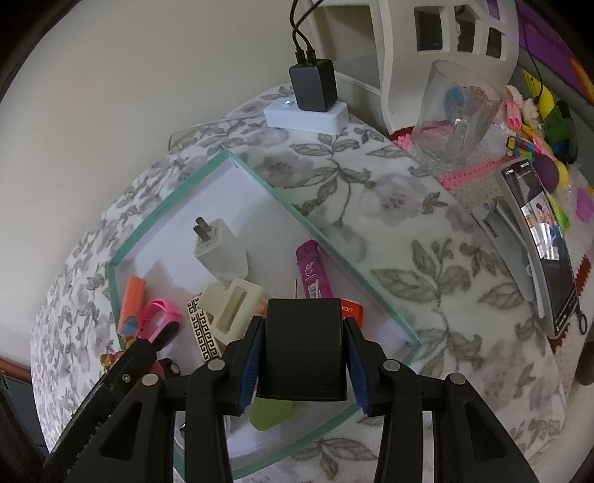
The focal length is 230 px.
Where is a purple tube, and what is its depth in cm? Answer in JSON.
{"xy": [316, 285], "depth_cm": 16.5}
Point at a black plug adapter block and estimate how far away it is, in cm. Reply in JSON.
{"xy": [314, 81], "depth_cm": 20.3}
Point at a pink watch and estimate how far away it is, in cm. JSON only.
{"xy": [159, 334], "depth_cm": 18.5}
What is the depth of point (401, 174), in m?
0.216
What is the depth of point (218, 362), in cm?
7.5
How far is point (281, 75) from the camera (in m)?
0.369
